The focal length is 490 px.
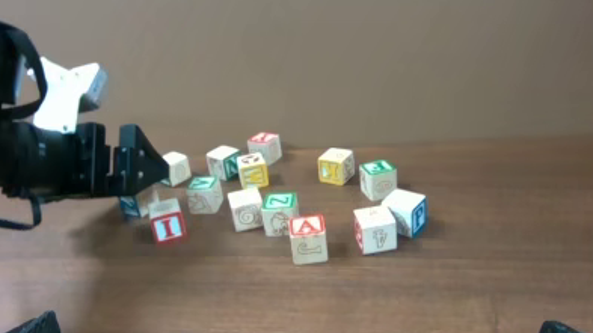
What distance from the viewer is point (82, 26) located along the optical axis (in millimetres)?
611

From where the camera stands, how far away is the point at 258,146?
60.0 cm

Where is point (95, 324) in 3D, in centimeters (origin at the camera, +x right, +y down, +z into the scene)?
(-15.8, 12.5, 38.5)

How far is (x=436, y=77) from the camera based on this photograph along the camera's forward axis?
582mm

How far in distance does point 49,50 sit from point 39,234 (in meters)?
0.254

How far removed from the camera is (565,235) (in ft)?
1.368

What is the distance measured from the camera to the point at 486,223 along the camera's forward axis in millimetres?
447

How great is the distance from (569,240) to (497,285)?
9.1 centimetres

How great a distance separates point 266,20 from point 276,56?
4.5 cm

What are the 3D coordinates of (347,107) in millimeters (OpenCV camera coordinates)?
(64, -74, 614)

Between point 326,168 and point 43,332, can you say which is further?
point 326,168

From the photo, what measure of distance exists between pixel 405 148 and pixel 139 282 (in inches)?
13.86

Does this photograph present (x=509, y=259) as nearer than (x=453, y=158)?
Yes

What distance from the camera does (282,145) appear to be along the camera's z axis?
0.649m

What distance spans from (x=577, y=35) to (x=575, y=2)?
3.7 centimetres

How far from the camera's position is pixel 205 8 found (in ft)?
1.904

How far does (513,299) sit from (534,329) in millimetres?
30

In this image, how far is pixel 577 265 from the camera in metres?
0.380

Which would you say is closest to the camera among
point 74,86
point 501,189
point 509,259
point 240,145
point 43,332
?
point 43,332

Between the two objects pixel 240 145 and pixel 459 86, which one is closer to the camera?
pixel 459 86

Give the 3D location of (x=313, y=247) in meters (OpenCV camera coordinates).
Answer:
(0.014, 0.069, 0.418)

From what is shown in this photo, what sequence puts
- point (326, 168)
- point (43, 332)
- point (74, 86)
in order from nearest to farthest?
point (43, 332) < point (74, 86) < point (326, 168)

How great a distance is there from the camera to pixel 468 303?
0.358m
